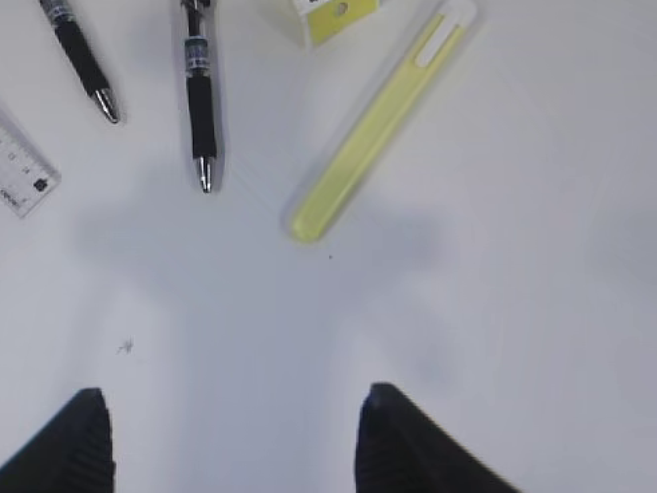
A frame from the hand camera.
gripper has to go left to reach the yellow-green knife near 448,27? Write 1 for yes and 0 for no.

0

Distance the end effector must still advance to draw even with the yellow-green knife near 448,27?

20.4cm.

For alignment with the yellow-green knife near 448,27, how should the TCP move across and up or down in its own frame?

10.0cm to the right and 4.9cm up.

